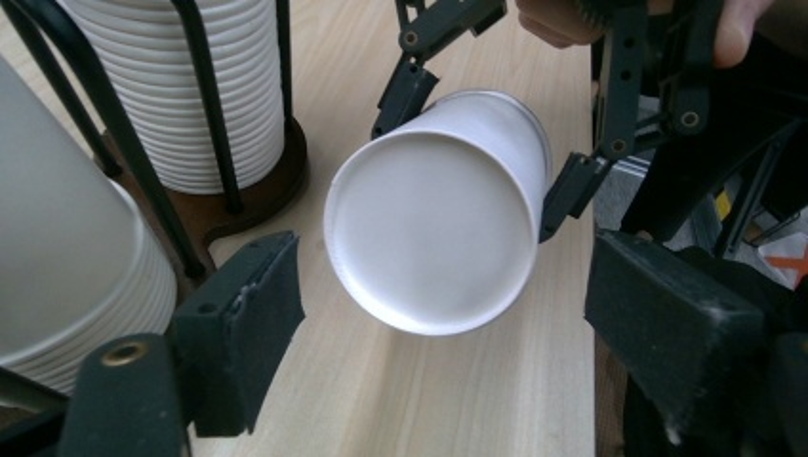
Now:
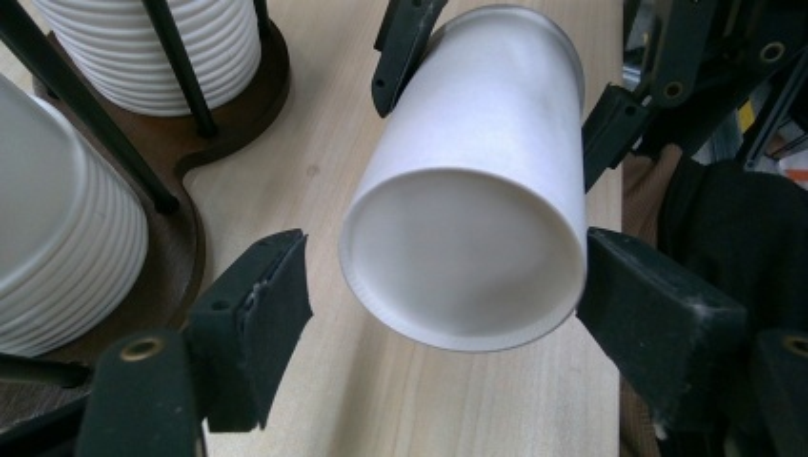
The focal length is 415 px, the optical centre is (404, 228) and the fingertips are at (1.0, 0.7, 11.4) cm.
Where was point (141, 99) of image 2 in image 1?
[184, 180]
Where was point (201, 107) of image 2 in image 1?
[232, 187]
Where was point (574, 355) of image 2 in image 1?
[552, 422]
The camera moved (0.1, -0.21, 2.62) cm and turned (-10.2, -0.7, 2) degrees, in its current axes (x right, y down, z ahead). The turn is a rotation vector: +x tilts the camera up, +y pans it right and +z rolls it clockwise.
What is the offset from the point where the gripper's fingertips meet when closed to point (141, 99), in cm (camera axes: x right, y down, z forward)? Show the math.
Match in image 1: (184, 180)
Lens distortion: small
With the camera's turn undone = (184, 180) rotated by (10.2, 0.7, -2) degrees = (180, 111)
Disparity in x = 180 - 141 = 39 px
Pixels from centre = 180 - 404 = -224 px
Depth = (focal length * move right - pixels from centre * move ahead) / disparity = (415 * 0.1 - (-224) * 2.62) / 39 = (41.5 - (-586.88)) / 39 = 628.38 / 39 = 16.1 cm
Right of the camera = (x - centre x) * depth / focal length = (141 - 404) * 16.1 / 415 = -10.2 cm
Down from the camera = (y - centre y) * depth / focal length = (99 - 228) * 16.1 / 415 = -5.0 cm
From the fingertips = (right, down, depth) - fingertips = (-10.2, -5.0, 16.1) - (1.0, 0.7, 11.4) = (-11.2, -5.7, 4.7) cm
Would closing now pinch that exact spot? no
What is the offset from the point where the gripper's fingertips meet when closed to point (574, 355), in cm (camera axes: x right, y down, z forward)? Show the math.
Match in image 1: (552, 422)
Lens distortion: small
With the camera's turn undone = (552, 422) rotated by (10.2, 0.7, -2) degrees = (553, 334)
Disparity in x = 553 - 574 = -21 px
Pixels from centre = 553 - 404 = 149 px
Depth = (focal length * move right - pixels from centre * move ahead) / disparity = (415 * 0.1 - 149 * 2.62) / (-21) = (41.5 - 390.38) / (-21) = -348.88 / (-21) = 16.6 cm
Right of the camera = (x - centre x) * depth / focal length = (574 - 404) * 16.6 / 415 = 6.8 cm
Down from the camera = (y - centre y) * depth / focal length = (355 - 228) * 16.6 / 415 = 5.1 cm
From the fingertips = (right, down, depth) - fingertips = (6.8, 5.1, 16.6) - (1.0, 0.7, 11.4) = (5.8, 4.4, 5.2) cm
Would closing now pinch that exact spot? no
